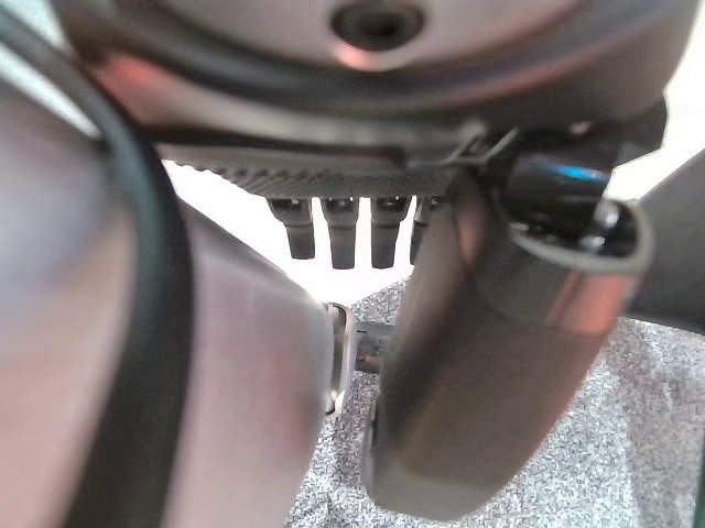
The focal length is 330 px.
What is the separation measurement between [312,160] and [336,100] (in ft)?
0.05

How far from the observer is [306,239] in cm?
13.3

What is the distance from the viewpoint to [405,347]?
88 mm

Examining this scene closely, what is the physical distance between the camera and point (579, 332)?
0.06m

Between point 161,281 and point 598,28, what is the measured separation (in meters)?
0.08

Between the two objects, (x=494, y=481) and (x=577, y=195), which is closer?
(x=577, y=195)

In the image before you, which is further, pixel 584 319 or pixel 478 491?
pixel 478 491

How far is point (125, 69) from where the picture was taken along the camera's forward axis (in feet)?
0.18

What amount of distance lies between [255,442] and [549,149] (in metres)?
0.11

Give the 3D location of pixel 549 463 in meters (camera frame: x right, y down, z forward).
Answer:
(0.241, 0.249, 0.454)

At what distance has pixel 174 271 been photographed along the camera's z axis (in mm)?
66

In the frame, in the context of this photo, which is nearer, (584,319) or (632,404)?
(584,319)

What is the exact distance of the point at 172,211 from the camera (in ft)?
0.21

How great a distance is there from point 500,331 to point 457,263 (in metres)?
0.02

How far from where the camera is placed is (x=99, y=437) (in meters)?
0.06

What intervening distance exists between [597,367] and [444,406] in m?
0.52

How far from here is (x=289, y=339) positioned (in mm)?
113

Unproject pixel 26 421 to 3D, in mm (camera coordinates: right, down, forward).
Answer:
(-60, 25, 57)

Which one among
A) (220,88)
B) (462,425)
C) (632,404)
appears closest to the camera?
(220,88)

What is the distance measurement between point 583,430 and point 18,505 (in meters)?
0.56

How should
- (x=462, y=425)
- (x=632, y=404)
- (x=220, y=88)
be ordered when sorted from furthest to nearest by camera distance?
(x=632, y=404) → (x=462, y=425) → (x=220, y=88)

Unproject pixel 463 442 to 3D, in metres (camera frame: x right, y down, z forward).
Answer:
(0.023, 0.041, 0.083)

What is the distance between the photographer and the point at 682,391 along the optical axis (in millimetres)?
471
